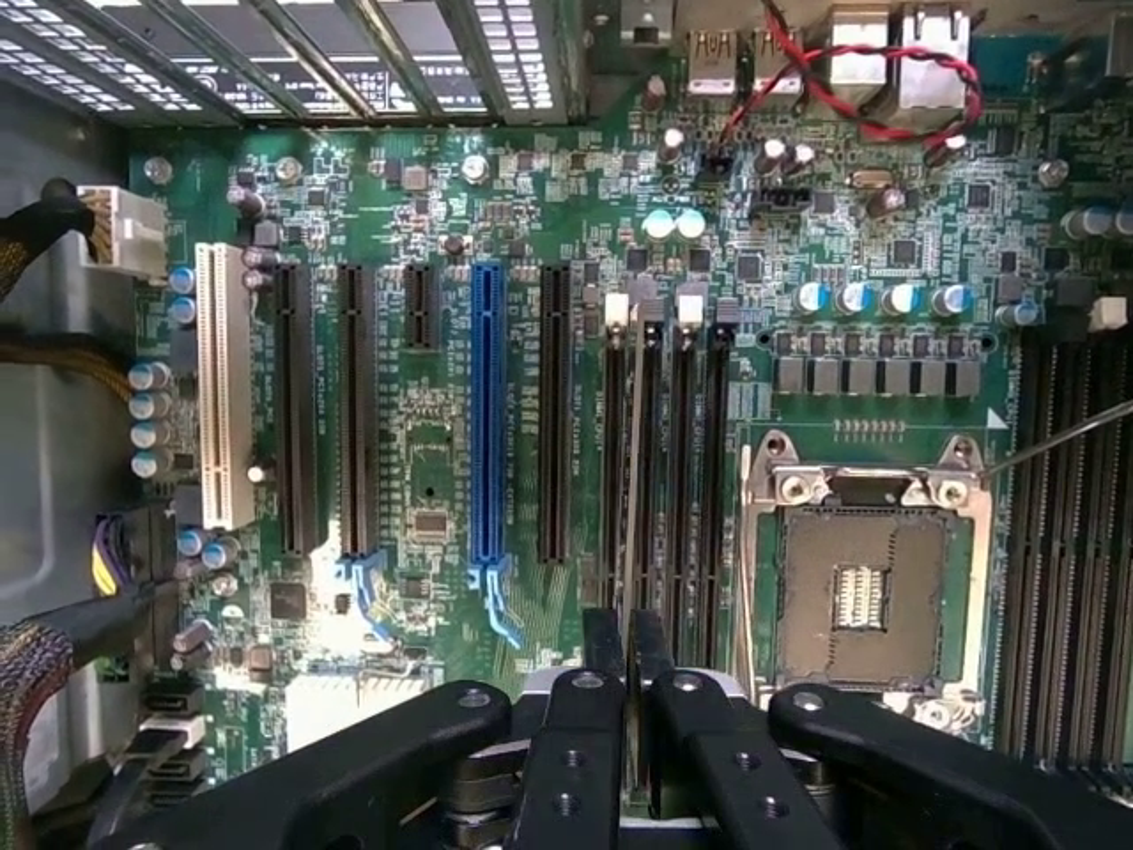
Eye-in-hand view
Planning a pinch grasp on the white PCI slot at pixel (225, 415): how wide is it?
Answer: Probably around 1.4 centimetres.
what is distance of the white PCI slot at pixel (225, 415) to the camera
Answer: 20.6 centimetres.
